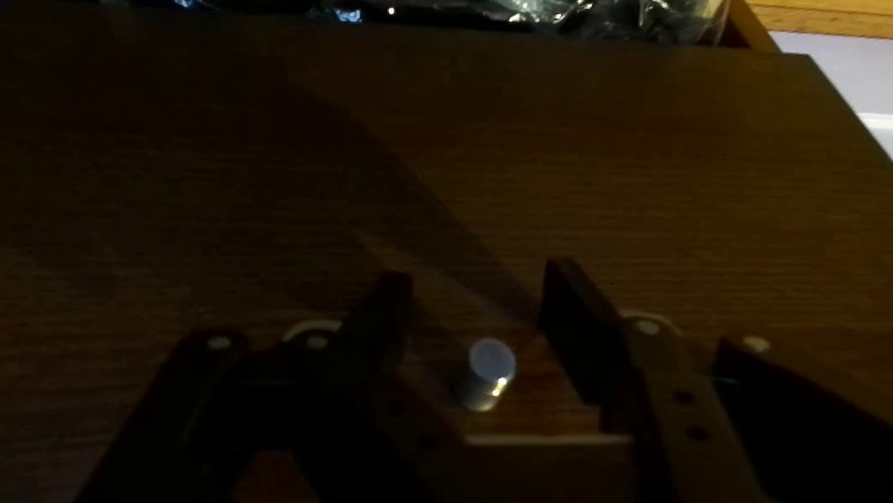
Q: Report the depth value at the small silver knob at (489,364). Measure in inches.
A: 5.7 inches
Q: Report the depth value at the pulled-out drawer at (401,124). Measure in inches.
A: 8.8 inches
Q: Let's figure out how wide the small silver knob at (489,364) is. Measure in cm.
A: 1.1 centimeters
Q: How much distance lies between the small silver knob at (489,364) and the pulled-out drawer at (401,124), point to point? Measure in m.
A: 0.105 meters
